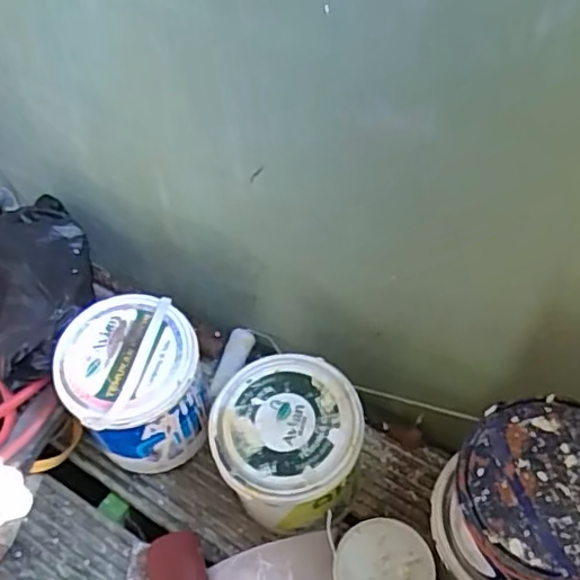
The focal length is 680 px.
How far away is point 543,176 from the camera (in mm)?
563

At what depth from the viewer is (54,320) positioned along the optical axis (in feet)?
2.962

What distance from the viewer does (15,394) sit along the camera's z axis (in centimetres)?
93.8

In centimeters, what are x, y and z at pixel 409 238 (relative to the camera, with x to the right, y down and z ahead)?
(12.6, -5.5, 71.6)

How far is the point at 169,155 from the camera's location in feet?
2.776

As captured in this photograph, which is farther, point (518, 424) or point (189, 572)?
point (189, 572)

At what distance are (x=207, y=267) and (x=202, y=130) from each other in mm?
255

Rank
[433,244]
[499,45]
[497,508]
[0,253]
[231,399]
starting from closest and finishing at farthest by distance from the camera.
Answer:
[499,45]
[497,508]
[433,244]
[231,399]
[0,253]

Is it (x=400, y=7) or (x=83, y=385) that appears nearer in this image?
(x=400, y=7)

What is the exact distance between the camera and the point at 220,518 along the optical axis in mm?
936

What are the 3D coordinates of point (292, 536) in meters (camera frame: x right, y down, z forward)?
(0.003, 0.312, 0.863)

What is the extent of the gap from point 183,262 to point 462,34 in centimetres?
58.0

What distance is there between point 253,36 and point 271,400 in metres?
0.412

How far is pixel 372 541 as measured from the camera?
2.469ft

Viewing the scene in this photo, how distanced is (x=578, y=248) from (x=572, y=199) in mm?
58

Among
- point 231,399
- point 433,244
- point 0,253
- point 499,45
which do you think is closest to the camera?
point 499,45

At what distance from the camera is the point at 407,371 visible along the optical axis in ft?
2.927

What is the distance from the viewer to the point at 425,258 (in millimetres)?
724

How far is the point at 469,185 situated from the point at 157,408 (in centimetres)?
45.0

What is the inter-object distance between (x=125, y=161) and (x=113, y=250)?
0.724 feet

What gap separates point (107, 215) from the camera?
103.8cm

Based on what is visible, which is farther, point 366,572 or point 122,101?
point 122,101

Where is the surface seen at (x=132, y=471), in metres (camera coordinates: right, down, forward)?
(-0.225, 0.258, 0.968)
